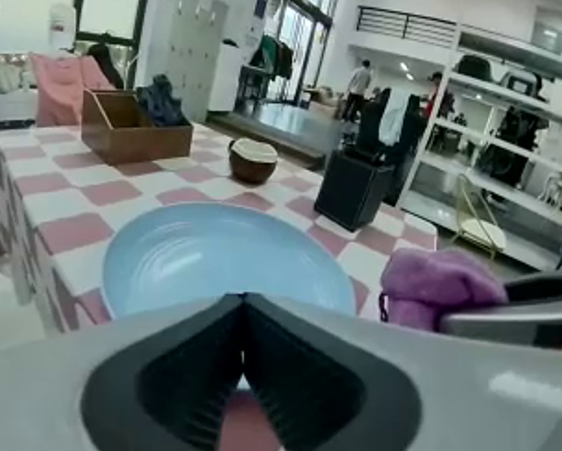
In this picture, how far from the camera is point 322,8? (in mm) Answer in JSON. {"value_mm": 4729}
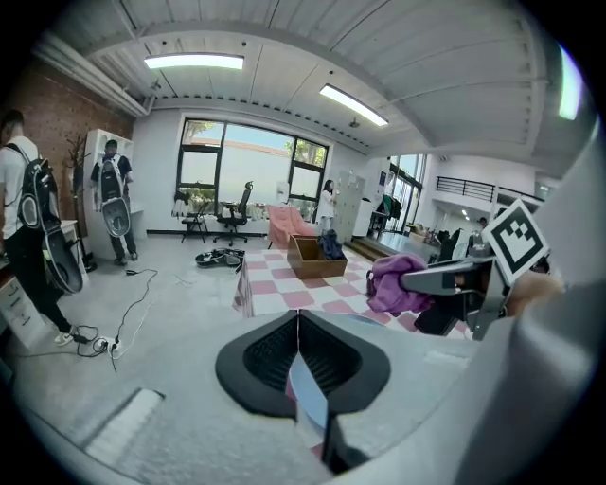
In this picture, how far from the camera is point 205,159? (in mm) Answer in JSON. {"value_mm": 2499}
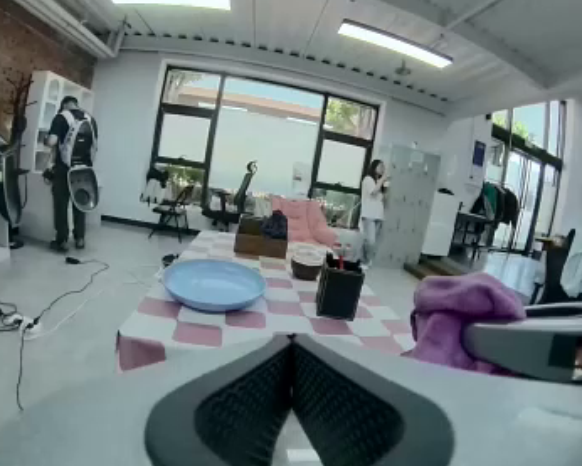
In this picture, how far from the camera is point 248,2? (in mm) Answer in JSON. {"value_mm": 2057}
